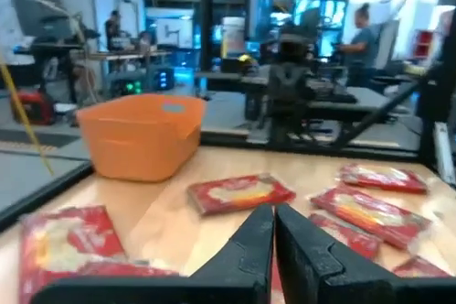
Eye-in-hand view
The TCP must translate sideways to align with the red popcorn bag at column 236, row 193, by 3.0 cm to the left.
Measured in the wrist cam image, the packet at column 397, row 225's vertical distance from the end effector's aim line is 17.4 cm down.
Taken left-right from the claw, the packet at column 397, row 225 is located 21.2 cm to the right.
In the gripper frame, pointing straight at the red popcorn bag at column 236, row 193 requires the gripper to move down.
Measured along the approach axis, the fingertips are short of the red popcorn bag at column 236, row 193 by 35.9 cm.
